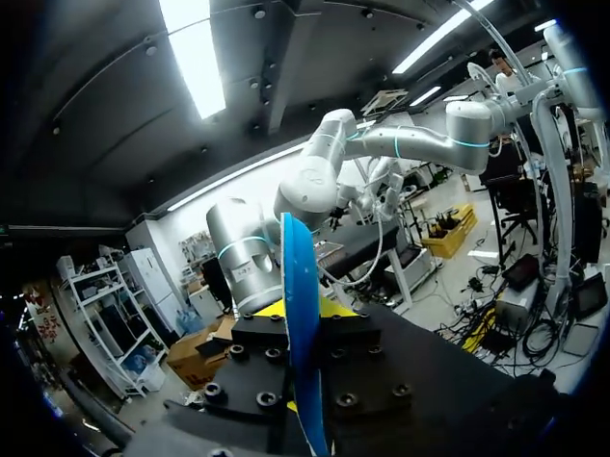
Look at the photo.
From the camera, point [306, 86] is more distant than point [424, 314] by 200 cm.
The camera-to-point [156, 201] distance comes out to 368 cm.
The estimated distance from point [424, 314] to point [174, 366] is 212 cm.
